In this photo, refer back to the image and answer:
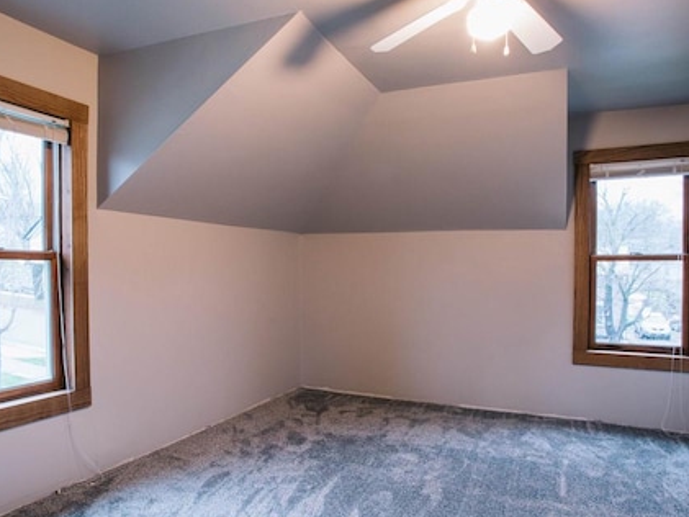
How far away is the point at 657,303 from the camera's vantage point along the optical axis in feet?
13.9

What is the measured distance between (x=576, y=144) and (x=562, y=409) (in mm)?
2080

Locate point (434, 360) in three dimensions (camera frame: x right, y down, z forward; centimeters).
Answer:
(78, 91, 473)

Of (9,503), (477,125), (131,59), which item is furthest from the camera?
(477,125)

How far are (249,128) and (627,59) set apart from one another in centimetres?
215

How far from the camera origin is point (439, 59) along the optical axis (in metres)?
3.09

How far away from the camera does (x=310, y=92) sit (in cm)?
318

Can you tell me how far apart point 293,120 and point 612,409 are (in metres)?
3.24

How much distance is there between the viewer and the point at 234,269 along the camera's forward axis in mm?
4231

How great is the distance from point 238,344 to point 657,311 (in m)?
3.23

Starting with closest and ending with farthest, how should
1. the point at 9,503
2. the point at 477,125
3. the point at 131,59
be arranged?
the point at 9,503 < the point at 131,59 < the point at 477,125

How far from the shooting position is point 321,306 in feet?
16.9

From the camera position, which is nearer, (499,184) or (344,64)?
(344,64)

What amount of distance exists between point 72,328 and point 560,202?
3.42 m

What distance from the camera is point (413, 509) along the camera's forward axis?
2.64 m

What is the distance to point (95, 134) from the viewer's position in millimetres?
2969

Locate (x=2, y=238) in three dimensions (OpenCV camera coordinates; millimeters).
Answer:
(-1735, -104, 2565)

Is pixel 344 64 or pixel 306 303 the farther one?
pixel 306 303

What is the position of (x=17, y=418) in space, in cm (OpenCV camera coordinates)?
(-163, 79, 247)

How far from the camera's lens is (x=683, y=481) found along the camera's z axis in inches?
123

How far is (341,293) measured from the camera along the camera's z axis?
16.7 feet

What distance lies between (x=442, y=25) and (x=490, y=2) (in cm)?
69

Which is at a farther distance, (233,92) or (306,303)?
(306,303)
